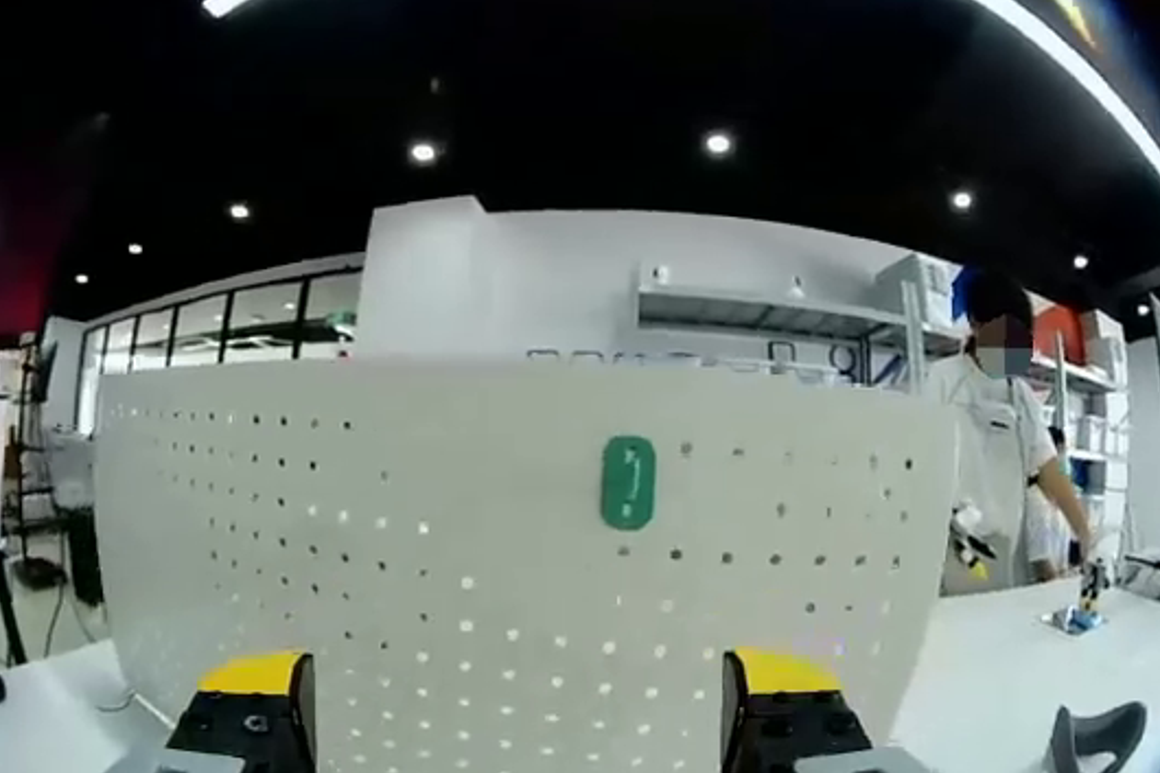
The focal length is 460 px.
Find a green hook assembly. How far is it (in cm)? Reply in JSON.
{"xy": [629, 480], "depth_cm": 21.5}
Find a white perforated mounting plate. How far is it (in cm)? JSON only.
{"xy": [427, 625], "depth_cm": 24.1}
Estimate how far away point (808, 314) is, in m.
1.919
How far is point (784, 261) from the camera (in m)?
2.351
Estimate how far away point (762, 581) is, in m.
0.200
